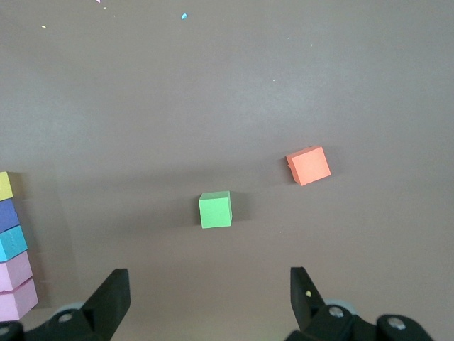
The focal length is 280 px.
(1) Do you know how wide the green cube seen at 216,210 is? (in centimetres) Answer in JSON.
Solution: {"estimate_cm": 6.4}
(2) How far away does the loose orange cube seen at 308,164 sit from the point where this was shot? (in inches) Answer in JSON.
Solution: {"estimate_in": 20.9}
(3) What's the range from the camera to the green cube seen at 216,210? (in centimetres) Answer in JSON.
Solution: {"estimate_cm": 54.9}
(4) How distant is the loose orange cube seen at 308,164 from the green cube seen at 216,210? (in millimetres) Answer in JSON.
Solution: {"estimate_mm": 203}
